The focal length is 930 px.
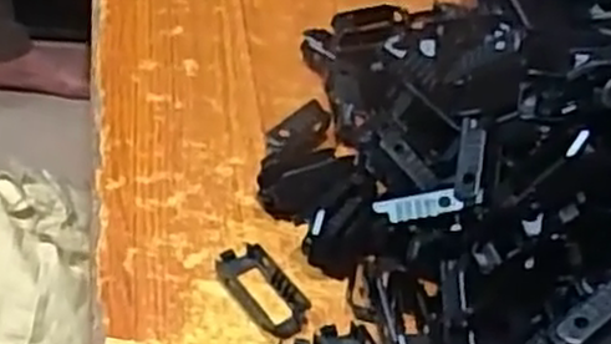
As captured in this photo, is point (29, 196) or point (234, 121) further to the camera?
point (29, 196)

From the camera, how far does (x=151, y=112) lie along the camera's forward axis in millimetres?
493

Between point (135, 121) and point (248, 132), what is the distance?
0.196 feet

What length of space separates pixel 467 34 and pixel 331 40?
80mm

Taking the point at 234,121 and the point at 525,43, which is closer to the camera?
the point at 525,43

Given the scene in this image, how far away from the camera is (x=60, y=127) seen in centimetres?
124.5

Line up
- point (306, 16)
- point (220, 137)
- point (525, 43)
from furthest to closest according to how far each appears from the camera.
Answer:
point (306, 16) → point (220, 137) → point (525, 43)

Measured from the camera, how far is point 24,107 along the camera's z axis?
1.252 m

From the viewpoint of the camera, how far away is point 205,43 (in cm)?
53.6

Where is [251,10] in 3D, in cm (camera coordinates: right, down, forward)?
(-3.2, -9.6, 55.7)

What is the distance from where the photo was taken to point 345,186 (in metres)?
0.444

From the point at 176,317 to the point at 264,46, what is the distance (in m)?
0.193

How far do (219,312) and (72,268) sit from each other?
0.513 metres

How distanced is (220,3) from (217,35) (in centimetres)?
2.7

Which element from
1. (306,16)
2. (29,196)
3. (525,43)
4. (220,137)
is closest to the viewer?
(525,43)

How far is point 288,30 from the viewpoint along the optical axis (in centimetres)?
54.8

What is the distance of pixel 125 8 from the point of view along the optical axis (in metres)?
0.543

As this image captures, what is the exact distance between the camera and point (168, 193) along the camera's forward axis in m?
0.454

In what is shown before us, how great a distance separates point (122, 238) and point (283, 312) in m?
0.084

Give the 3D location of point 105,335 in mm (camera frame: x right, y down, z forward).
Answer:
(-87, 71, 394)

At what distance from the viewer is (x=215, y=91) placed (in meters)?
0.508

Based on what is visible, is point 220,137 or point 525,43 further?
point 220,137

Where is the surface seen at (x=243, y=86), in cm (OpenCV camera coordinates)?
(-3.5, -4.7, 51.1)
